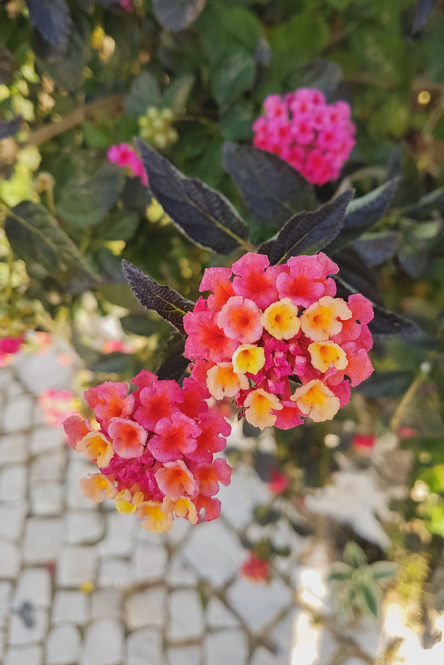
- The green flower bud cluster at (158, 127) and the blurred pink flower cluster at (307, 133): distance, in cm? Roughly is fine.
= 5
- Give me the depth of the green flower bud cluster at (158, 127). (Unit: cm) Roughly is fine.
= 18
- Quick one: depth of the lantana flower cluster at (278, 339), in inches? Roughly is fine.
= 4
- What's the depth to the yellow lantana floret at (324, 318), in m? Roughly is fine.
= 0.10
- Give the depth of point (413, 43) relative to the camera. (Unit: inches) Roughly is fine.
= 8
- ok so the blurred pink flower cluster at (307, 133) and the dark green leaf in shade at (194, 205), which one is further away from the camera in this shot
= blurred pink flower cluster
